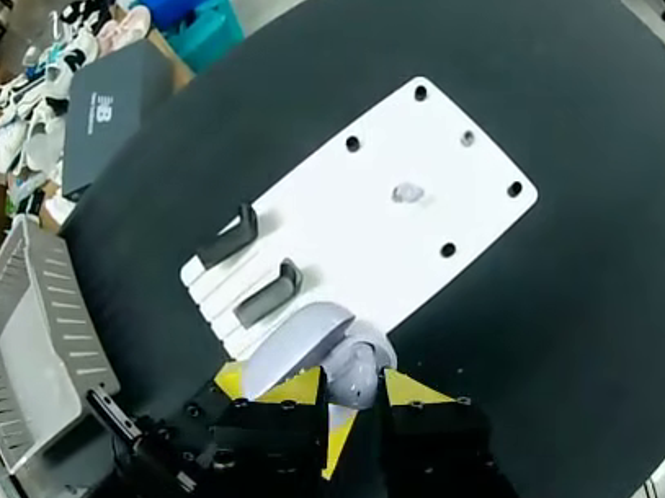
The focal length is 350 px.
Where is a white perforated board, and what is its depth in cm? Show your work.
Pixel: (376, 255)
Edges: (297, 166), (414, 309)
Span in the image = sqrt((414 - 297)**2 + (309 - 166)**2) = 185 px
Actual span ~ 15.8 cm
Depth = focal length * actual span / span in the image = 350 * 15.8 / 185 = 29.9 cm
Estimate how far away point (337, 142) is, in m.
0.297
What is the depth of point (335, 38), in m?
0.327
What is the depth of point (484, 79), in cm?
29.9
